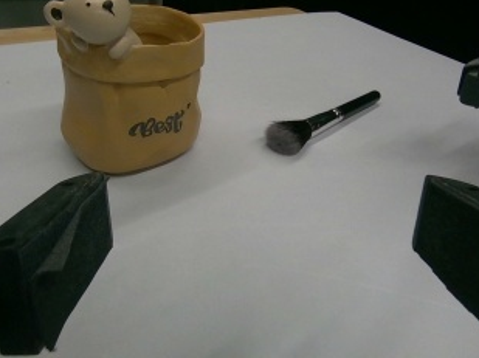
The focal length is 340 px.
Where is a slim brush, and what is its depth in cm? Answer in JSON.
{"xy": [289, 134], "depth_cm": 23.4}
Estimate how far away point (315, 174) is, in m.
0.231
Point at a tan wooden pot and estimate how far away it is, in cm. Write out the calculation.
Position in the image: (130, 113)
Opposite edges: (65, 91), (197, 86)
Span in the image = √((197 − 65)² + (91 − 86)²) = 132 px
Physical span ≈ 7.1 cm
Depth = focal length × physical span / span in the image = 340 × 7.1 / 132 = 18.3 cm
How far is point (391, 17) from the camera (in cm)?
112.5
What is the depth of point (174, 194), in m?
0.197
